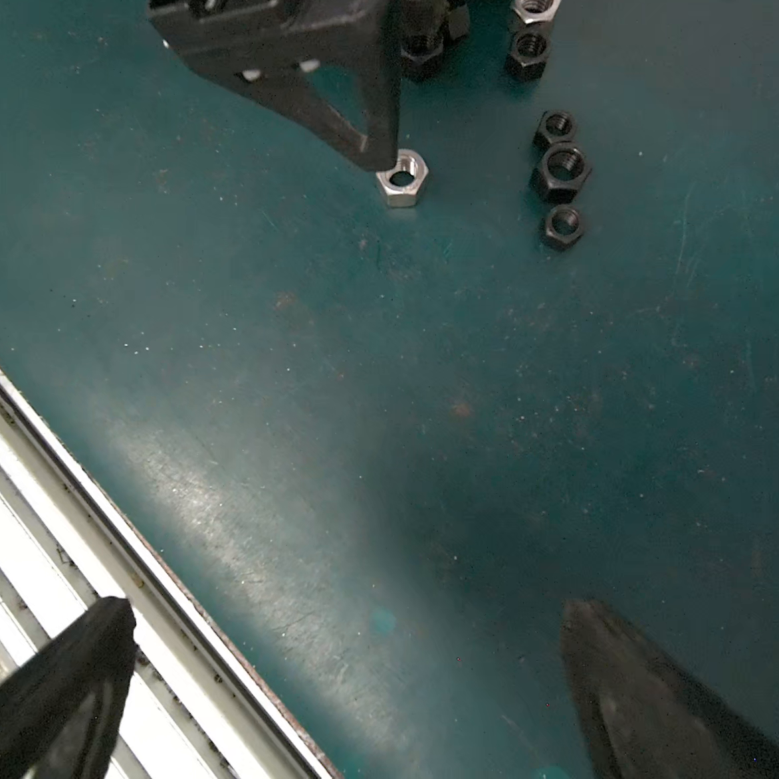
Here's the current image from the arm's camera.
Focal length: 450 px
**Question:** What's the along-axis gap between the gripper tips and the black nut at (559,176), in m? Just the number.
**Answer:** 0.187

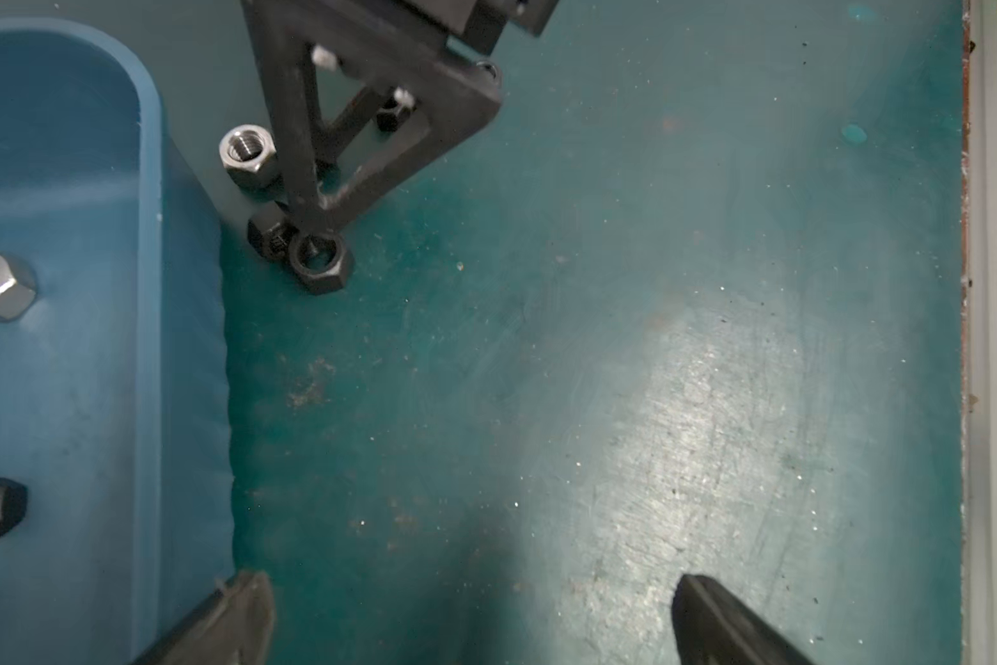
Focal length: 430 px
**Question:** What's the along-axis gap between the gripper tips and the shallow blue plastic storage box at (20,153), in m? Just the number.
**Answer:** 0.127

